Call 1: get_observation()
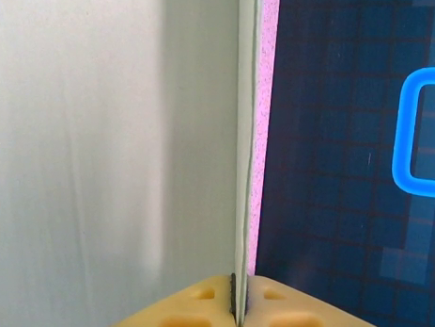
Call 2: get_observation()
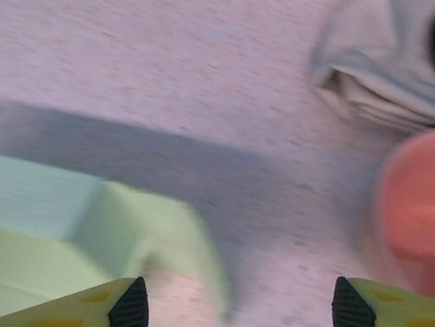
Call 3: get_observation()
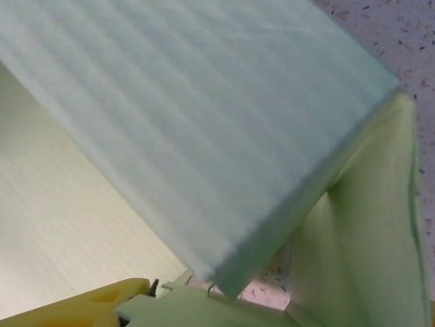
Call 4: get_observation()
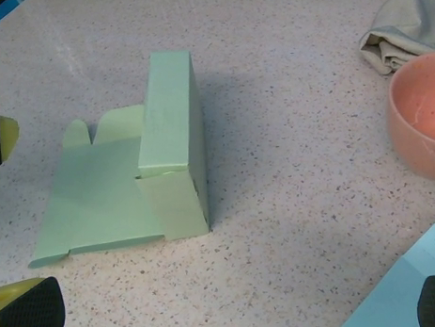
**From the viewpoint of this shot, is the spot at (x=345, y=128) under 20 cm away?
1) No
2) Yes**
1

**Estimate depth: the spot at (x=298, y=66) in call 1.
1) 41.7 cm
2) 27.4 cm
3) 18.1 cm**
1

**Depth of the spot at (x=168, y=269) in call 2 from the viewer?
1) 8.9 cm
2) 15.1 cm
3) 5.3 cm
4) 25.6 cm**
4

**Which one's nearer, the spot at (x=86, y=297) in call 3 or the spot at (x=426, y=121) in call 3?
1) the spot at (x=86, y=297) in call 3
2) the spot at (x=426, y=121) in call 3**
1

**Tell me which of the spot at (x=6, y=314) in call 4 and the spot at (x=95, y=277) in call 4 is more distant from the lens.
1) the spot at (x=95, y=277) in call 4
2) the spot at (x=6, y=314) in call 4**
1

